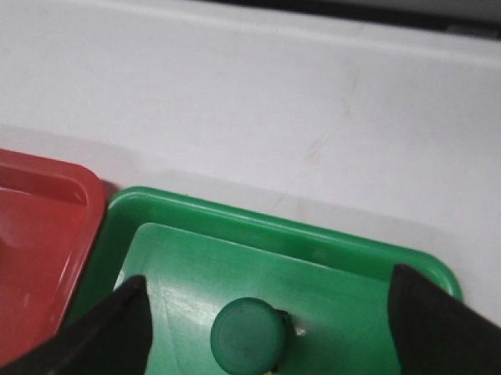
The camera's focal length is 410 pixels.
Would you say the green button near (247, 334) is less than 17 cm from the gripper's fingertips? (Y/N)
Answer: Y
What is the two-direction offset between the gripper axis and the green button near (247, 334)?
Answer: left 1.2 cm and down 7.2 cm
